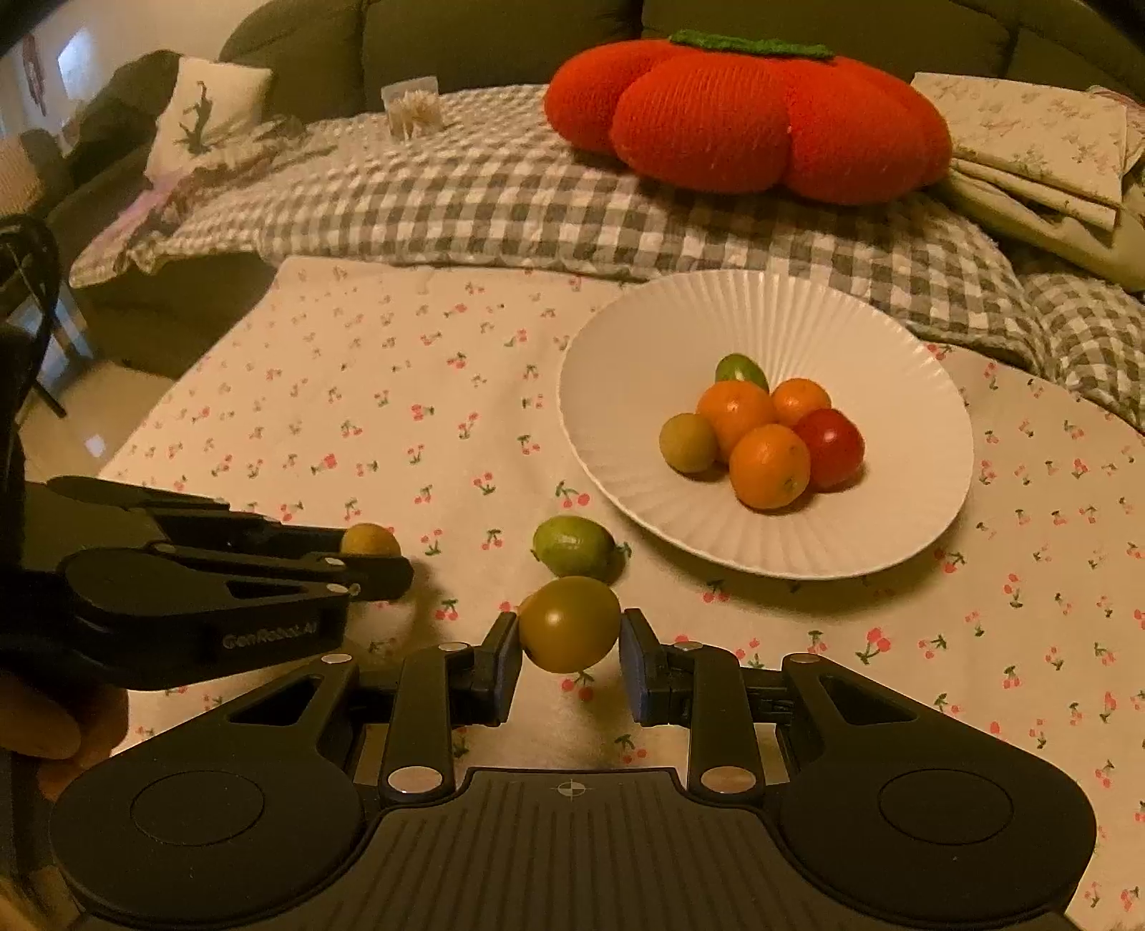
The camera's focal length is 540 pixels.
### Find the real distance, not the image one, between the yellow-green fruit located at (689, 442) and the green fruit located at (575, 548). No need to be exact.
~3 inches

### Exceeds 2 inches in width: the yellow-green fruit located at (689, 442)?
No

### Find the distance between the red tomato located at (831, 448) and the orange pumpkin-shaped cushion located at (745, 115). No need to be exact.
~9 inches

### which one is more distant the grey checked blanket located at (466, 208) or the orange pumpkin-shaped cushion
The grey checked blanket

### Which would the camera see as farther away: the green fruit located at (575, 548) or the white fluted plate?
The white fluted plate

